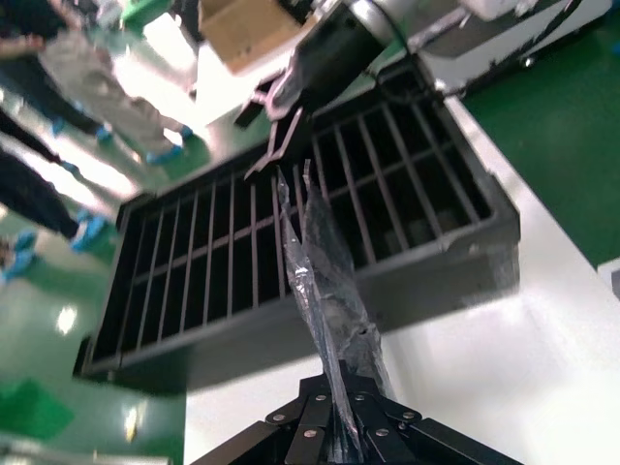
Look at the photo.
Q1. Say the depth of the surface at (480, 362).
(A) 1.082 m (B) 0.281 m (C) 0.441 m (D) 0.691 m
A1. C

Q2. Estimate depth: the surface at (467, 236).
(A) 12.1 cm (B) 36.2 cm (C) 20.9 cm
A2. B

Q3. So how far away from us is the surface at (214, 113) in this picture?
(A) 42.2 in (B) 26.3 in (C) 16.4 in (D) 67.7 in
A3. A

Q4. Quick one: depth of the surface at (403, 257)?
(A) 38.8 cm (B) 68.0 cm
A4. A

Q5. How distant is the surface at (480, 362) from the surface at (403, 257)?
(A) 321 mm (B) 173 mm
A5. B

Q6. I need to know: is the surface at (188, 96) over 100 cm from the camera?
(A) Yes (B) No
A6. A

